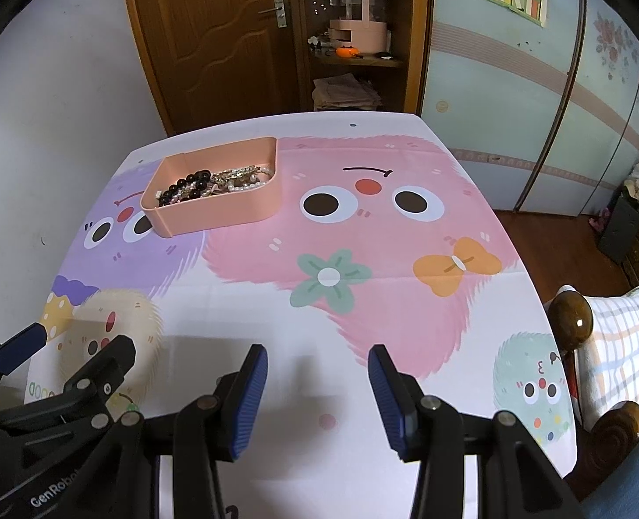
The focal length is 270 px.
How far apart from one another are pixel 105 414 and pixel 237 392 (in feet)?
0.174

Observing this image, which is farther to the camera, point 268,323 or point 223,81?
point 223,81

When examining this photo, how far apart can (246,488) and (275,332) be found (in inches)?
5.32

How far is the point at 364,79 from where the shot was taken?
117.2cm

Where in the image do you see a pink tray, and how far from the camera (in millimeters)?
[220, 212], 282 millimeters

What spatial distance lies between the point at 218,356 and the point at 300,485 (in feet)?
0.416

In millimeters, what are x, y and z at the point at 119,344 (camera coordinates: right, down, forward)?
(-101, 41, 102)

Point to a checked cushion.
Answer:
(623, 330)

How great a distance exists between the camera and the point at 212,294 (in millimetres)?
245

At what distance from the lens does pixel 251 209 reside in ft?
0.941

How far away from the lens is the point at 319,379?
0.194 metres

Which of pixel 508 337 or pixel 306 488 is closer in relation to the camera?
pixel 306 488

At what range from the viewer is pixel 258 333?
0.220m

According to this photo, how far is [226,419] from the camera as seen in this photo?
0.222ft

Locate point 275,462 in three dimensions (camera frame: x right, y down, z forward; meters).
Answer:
(-0.032, 0.148, 0.154)

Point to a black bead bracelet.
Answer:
(185,188)

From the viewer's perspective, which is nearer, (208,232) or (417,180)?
(208,232)

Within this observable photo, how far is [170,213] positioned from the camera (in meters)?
0.268

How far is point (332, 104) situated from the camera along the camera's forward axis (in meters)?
1.050

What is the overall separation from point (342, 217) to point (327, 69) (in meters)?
1.347
